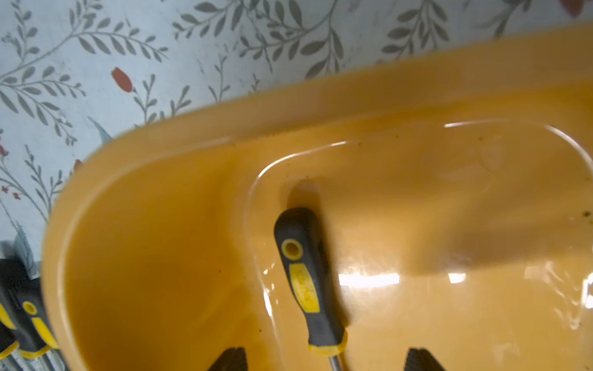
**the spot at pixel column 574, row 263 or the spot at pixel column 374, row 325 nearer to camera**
The spot at pixel column 574, row 263 is nearer the lens.

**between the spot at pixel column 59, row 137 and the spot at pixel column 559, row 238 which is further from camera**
The spot at pixel column 59, row 137 is further away.

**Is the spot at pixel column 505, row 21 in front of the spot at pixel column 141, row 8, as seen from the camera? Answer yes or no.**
yes

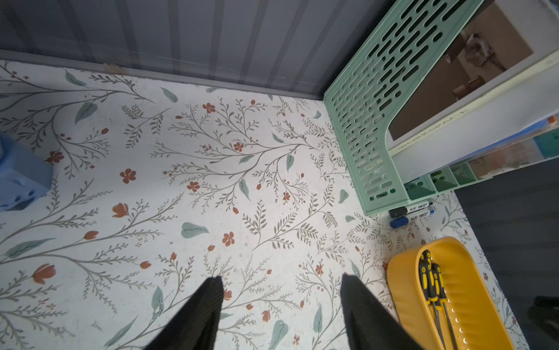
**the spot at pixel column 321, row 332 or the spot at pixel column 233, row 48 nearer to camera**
The spot at pixel column 321, row 332 is nearer the lens.

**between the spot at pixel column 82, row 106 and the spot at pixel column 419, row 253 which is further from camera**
The spot at pixel column 419, row 253 is further away.

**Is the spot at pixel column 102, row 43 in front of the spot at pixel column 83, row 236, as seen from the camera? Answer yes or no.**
no

